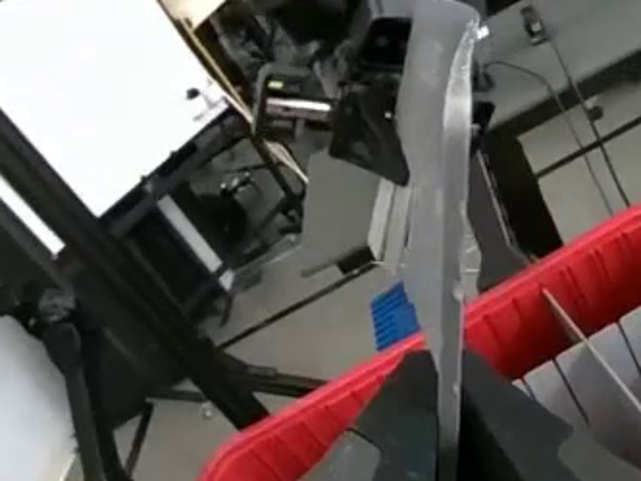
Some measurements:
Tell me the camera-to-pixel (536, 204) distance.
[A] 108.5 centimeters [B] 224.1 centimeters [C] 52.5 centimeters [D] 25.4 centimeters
A
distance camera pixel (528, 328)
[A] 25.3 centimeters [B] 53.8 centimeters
B
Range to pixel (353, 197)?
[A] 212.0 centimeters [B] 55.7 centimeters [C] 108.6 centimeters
C
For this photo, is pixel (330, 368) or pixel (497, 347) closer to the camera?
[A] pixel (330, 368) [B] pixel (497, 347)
B
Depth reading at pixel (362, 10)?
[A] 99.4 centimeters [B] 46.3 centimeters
B
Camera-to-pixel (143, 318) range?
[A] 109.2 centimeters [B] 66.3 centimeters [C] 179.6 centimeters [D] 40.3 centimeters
B
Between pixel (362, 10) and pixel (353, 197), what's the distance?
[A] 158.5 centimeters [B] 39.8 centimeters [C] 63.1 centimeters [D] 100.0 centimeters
C
